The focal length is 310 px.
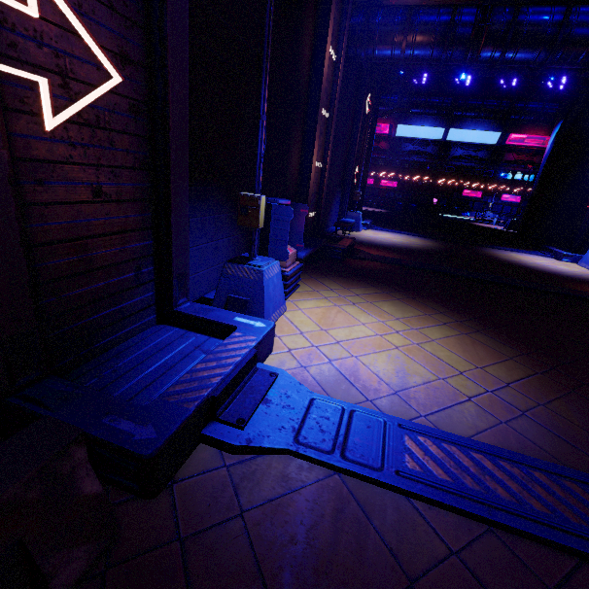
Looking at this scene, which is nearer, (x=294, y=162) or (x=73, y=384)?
(x=73, y=384)

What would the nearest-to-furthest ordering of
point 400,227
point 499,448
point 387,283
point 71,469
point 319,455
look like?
point 71,469
point 319,455
point 499,448
point 387,283
point 400,227

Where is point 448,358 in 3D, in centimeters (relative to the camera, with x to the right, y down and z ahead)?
(249, 102, 498)

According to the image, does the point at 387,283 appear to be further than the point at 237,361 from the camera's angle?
Yes

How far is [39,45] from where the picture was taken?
8.20ft

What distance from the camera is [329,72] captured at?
10005mm

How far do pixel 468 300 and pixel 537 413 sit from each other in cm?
440

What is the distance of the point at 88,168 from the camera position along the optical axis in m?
3.11

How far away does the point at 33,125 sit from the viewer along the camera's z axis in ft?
8.48

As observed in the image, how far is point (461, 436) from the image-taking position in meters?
3.29

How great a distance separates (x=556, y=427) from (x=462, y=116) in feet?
113

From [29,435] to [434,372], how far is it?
4499 mm

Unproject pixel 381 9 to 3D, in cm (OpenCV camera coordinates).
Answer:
(332, -1088, 1160)

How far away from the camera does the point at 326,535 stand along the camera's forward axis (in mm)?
2322

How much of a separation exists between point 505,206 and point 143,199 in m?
52.0

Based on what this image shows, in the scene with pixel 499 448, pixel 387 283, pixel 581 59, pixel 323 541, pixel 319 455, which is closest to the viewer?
pixel 323 541

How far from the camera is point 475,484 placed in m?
2.76

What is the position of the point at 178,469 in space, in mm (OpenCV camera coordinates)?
(-980, 1479, 2676)

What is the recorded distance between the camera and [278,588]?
2000 millimetres

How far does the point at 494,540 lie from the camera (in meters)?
2.40

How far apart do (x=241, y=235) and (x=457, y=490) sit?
19.2 ft

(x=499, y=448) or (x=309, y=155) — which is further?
(x=309, y=155)

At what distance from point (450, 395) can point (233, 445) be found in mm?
2875
